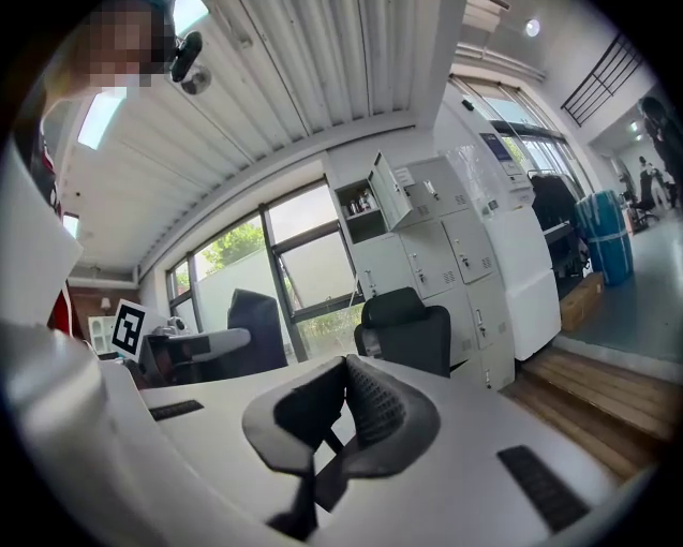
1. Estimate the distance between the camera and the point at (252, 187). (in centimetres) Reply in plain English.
Somewhere near 173 cm.
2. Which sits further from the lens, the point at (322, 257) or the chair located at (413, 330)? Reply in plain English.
The point at (322, 257) is further away.
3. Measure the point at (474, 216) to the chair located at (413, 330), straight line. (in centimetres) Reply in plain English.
About 87 cm, straight-line.
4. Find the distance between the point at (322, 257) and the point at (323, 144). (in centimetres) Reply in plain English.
The distance is about 130 cm.
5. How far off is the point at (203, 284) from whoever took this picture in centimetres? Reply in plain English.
About 215 cm from the camera.
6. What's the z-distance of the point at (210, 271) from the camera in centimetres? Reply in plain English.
That's 214 cm.
